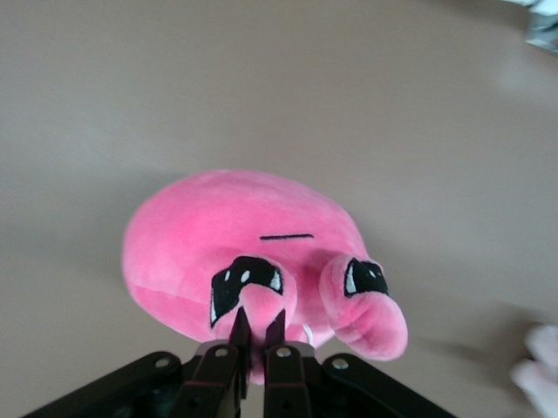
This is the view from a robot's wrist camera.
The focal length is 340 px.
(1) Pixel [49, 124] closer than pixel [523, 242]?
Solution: Yes
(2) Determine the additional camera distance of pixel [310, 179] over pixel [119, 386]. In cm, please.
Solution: 32.6 cm
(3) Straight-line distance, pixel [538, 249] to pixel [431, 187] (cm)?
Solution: 18.3 cm
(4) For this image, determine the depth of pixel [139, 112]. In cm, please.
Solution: 39.8 cm
